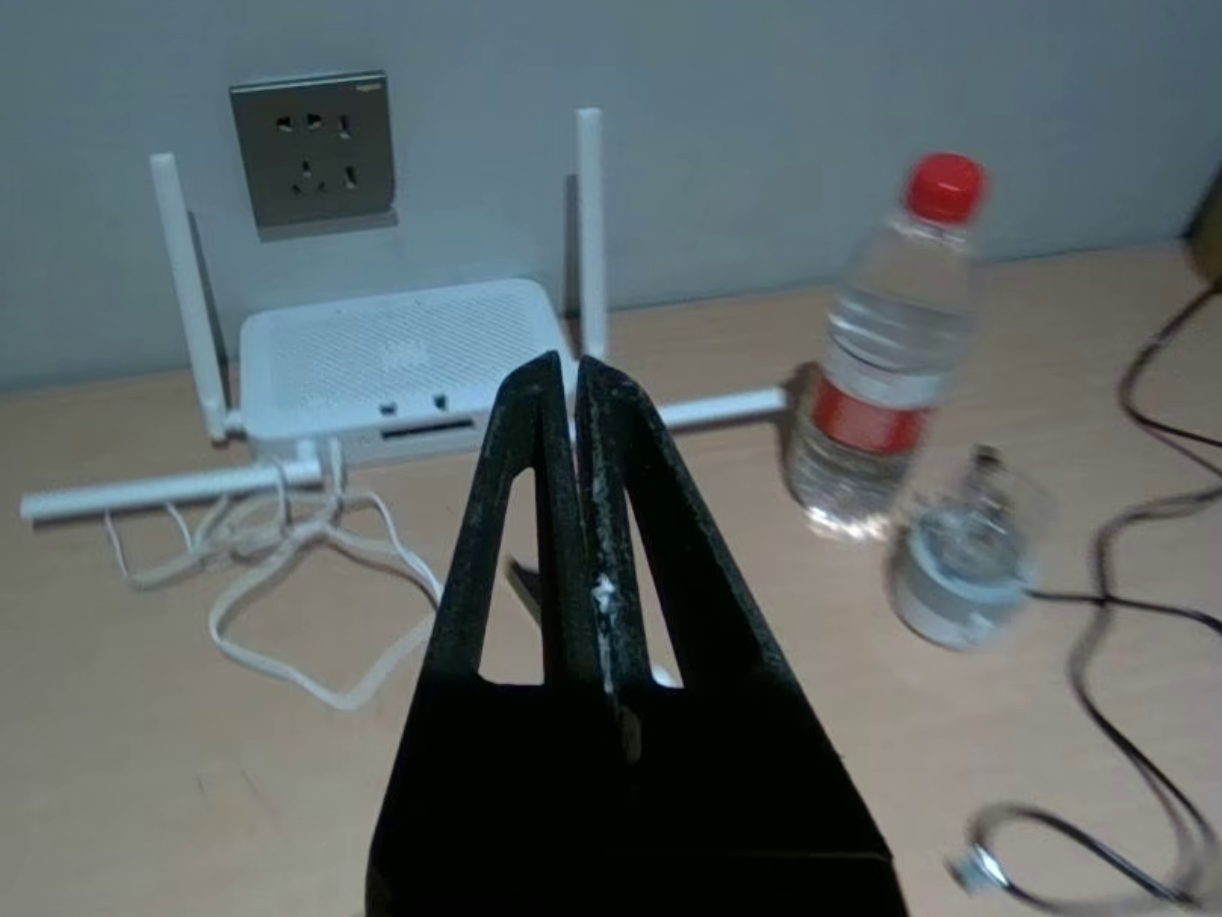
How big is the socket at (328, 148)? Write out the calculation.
Physical size ≈ 8.8 cm
Edge pixels: (243, 156), (391, 143)
Size in pixels = √((391 - 243)² + (156 - 143)²) = 149 px
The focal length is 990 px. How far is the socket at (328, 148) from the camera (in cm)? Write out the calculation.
Distance = focal length × physical size / size in pixels = 990 × 8.8 / 149 = 58.5 cm
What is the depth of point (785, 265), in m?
0.715
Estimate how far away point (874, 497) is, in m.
0.548
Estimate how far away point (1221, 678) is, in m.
0.488
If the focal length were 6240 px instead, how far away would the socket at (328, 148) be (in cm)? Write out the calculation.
Distance = focal length × physical size / size in pixels = 6240 × 8.8 / 149 = 368.5 cm
